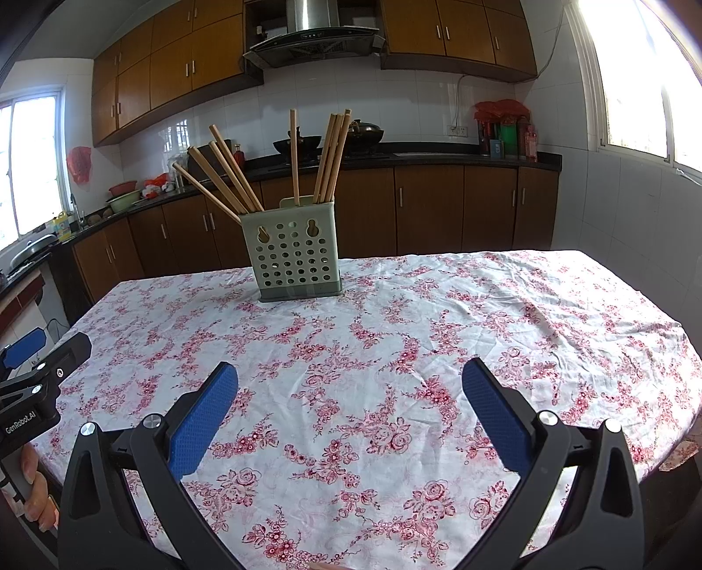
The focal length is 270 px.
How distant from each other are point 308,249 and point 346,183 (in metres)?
1.177

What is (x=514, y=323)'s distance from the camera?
31.0 cm

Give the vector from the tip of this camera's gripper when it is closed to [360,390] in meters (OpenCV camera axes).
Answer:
(0.009, 0.066, 0.122)

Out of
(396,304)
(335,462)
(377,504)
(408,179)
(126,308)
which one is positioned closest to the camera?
(377,504)

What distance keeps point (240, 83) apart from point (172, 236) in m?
1.205

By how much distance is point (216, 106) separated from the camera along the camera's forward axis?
1.651 metres

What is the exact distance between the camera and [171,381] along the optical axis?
0.262 metres

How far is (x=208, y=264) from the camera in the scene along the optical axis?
1666mm

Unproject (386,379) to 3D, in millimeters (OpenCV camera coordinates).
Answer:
(36, 95, 261)

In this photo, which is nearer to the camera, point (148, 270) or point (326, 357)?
point (326, 357)

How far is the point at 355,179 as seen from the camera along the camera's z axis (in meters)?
1.429

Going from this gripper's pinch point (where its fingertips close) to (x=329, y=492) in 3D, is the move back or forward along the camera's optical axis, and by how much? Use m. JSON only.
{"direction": "forward", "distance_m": 0.030}

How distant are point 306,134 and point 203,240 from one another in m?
1.076

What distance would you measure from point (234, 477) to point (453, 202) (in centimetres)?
161.9

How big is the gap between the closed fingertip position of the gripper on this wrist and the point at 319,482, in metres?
0.125

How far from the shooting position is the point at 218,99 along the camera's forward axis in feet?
5.319

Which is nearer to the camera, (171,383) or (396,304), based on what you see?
(171,383)

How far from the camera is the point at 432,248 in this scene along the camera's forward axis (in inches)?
63.72

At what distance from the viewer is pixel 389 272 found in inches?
18.58

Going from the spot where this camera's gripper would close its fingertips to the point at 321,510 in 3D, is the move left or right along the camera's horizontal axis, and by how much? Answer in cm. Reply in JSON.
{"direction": "left", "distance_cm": 2.2}

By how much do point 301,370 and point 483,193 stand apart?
157.6cm

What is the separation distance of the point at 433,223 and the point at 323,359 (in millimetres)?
1426

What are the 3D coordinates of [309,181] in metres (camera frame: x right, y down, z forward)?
(-0.229, -0.578, 1.433)

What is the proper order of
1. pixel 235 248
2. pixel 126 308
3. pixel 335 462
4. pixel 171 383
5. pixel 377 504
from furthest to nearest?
pixel 235 248, pixel 126 308, pixel 171 383, pixel 335 462, pixel 377 504

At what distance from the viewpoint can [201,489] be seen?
150 millimetres

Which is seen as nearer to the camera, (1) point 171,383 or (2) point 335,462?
(2) point 335,462

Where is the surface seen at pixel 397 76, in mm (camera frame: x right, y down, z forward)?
(355, -1563, 1572)
